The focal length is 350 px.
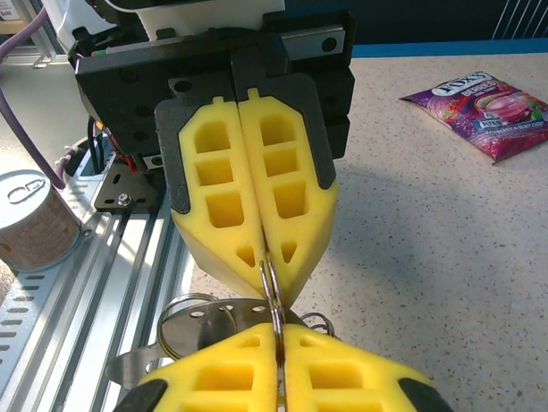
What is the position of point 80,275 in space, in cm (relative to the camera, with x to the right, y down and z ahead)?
(-18.1, 6.5, 32.4)

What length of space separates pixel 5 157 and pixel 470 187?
57.2cm

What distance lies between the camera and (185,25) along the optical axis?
0.437ft

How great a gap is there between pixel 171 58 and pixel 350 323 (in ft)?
0.798

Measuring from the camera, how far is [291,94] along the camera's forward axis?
116 millimetres

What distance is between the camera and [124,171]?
16.16 inches

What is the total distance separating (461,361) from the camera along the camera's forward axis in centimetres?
26.2

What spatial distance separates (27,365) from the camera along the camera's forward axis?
27.1 centimetres

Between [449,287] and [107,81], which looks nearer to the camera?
[107,81]

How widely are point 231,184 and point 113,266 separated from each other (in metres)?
0.275

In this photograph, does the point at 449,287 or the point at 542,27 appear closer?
the point at 449,287

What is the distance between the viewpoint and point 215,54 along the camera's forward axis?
0.121 meters

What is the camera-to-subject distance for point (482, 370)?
0.258 meters

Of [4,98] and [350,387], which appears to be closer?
[350,387]

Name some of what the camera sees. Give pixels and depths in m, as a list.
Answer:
- tin can (29, 218): 0.291 m
- purple snack bag (489, 110): 0.431 m

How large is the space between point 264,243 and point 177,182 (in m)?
0.032

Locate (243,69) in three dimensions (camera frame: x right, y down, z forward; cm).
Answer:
(-1.0, -4.6, 11.9)

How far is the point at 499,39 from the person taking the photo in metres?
0.639
